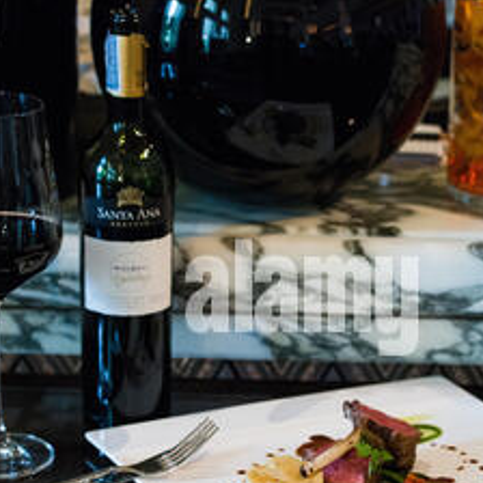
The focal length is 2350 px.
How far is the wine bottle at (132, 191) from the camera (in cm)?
162.4
